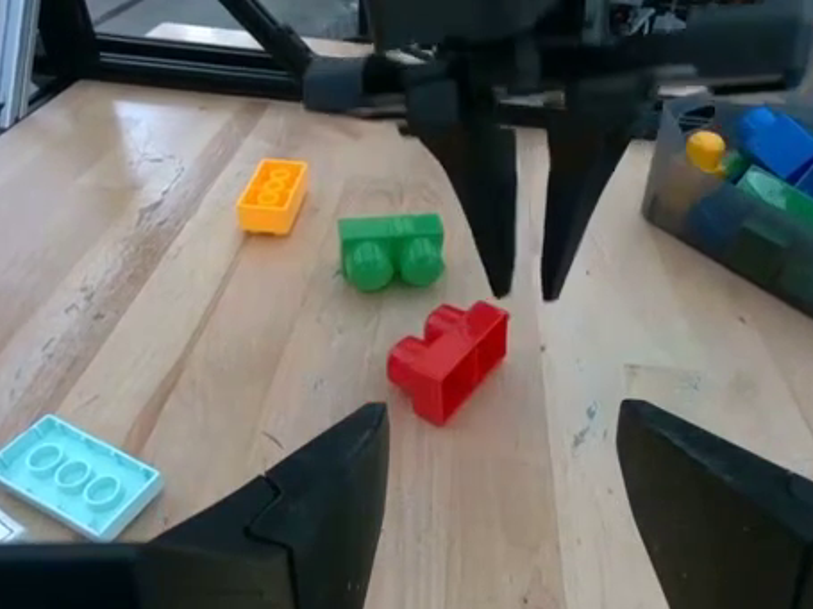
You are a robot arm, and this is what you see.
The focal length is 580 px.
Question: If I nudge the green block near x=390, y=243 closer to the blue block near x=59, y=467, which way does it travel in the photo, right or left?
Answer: left

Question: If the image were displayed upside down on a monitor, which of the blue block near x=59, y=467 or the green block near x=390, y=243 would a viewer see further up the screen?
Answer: the blue block

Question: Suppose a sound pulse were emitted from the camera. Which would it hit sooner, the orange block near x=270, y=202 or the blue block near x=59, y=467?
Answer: the blue block

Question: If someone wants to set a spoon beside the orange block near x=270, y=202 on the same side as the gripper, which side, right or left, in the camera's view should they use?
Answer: right

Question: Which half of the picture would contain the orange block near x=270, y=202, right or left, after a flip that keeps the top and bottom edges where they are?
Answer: right

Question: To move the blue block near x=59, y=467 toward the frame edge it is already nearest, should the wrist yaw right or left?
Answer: right

